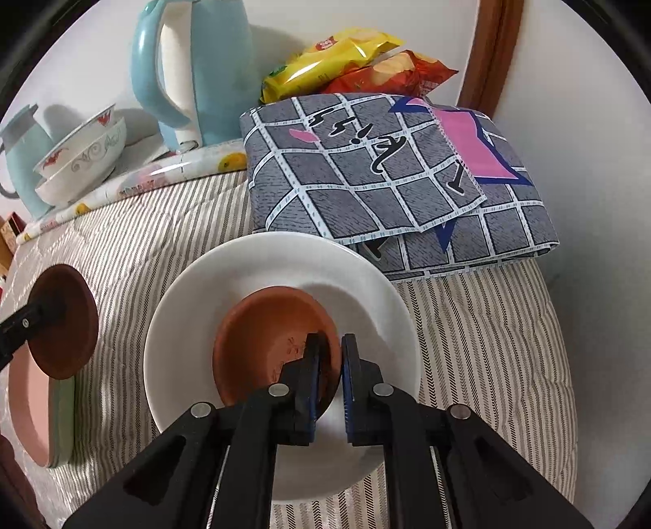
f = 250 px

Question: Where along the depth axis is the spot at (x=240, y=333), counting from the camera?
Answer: 11.8 cm.

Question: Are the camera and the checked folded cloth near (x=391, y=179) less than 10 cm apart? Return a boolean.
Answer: False

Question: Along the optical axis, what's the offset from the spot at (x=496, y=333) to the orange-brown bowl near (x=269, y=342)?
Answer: -3.8 cm.

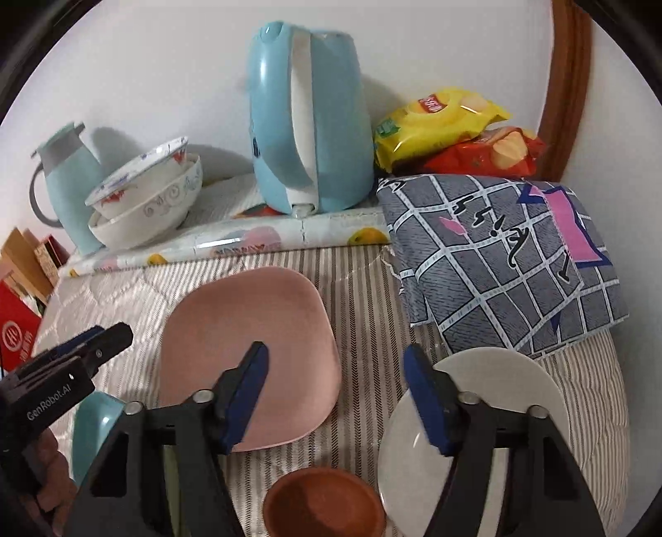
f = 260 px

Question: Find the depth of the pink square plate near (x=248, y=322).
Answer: 21.1 cm.

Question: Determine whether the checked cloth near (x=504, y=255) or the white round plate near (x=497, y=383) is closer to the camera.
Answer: The white round plate.

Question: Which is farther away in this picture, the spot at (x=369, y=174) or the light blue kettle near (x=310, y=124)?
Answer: The spot at (x=369, y=174).

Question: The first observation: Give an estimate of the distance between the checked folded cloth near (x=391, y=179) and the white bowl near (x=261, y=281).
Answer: 12.7 cm.

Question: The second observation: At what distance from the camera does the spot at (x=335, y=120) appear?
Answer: 20.5 cm.

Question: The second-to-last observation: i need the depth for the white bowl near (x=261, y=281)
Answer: 13.1 cm.

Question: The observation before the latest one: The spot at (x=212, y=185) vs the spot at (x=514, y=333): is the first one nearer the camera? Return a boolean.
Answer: False

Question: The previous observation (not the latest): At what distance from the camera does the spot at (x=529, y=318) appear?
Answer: 16.5 cm.

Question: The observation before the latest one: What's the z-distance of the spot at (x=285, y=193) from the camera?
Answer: 14.6 cm.

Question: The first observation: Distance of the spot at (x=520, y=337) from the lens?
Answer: 15.8 cm.

